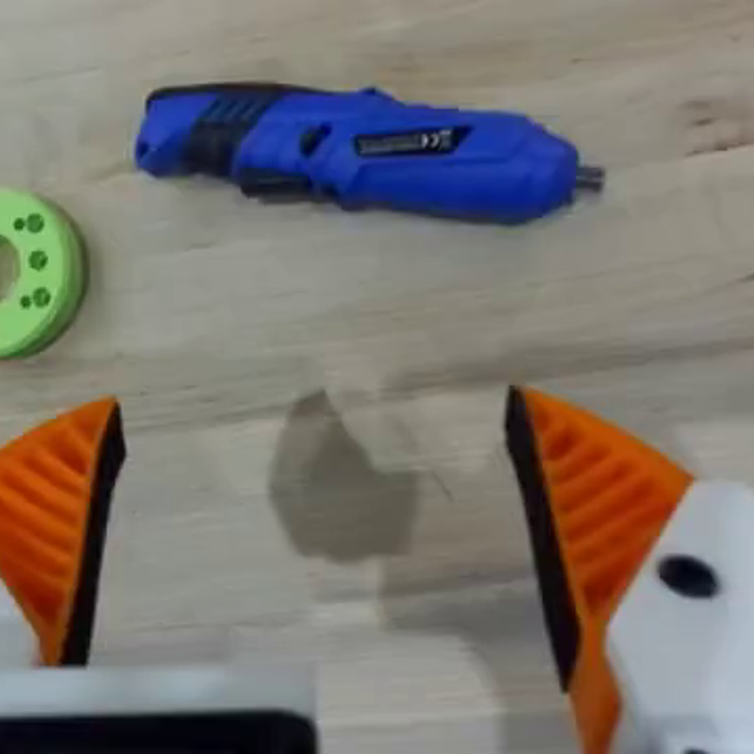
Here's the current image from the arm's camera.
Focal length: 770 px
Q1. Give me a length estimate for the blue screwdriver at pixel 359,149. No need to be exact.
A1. Roughly 22 centimeters

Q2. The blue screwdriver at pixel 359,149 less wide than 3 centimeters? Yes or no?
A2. No

